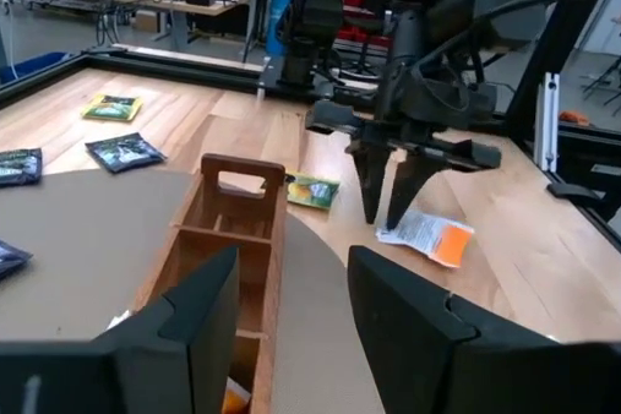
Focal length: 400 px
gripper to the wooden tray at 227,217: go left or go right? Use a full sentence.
Compared with the jaws, the wooden tray at 227,217 is off to the left.
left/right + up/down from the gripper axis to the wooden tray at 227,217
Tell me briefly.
Go 39 millimeters left and 80 millimeters down.
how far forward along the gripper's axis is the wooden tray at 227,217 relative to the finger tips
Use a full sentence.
Moving straight along its axis, the tool tip reaches the level of the wooden tray at 227,217 after 224 millimeters.
